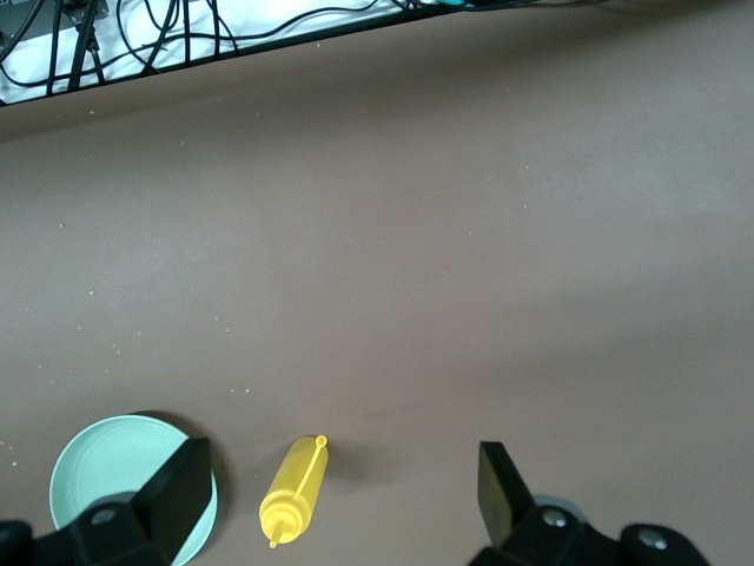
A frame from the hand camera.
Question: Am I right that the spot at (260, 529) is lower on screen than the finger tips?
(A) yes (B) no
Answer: A

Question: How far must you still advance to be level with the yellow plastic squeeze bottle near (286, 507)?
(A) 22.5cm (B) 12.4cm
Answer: A

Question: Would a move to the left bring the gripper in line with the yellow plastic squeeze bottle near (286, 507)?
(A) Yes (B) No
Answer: A

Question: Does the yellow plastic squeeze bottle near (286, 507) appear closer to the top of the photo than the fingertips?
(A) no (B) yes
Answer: A

